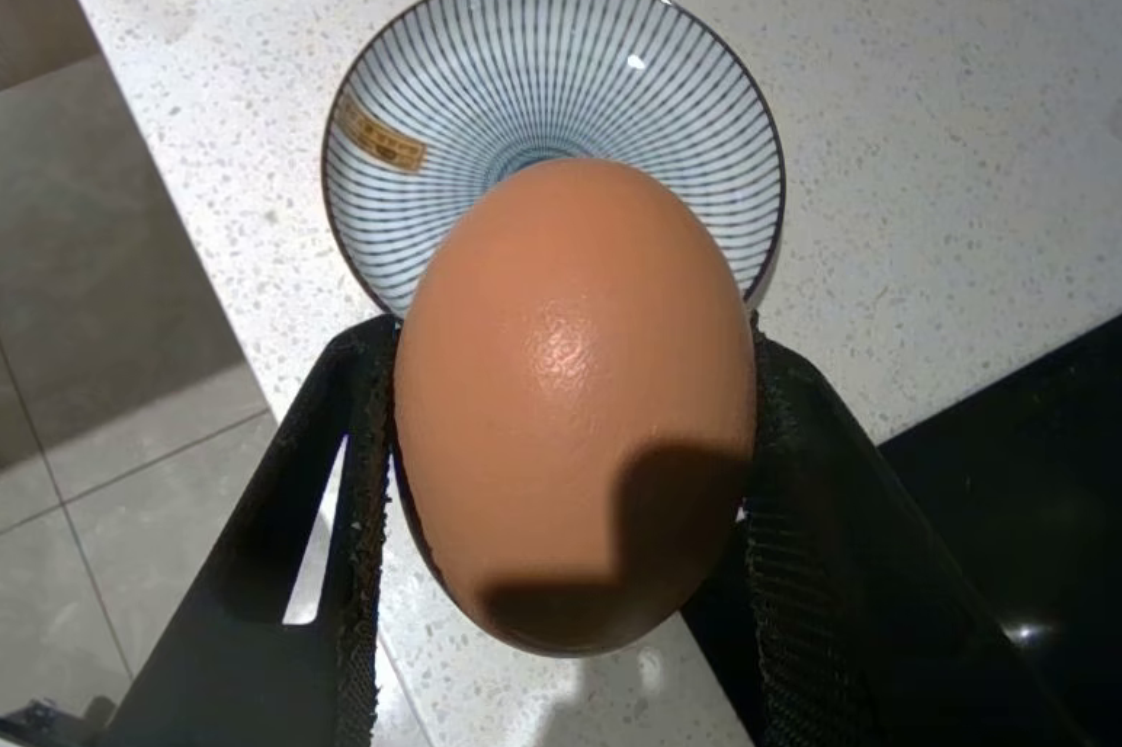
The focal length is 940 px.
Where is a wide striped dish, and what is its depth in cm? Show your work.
Pixel: (541, 66)
Opposite edges: (324, 149), (774, 127)
Span in the image = sqrt((774 - 324)^2 + (149 - 127)^2) = 451 px
Physical span: about 18.2 cm
Distance from the camera = focal length * physical span / span in the image = 940 * 18.2 / 451 = 37.9 cm
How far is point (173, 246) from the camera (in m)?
1.311
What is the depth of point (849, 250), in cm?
39.5
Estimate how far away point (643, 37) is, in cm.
39.0
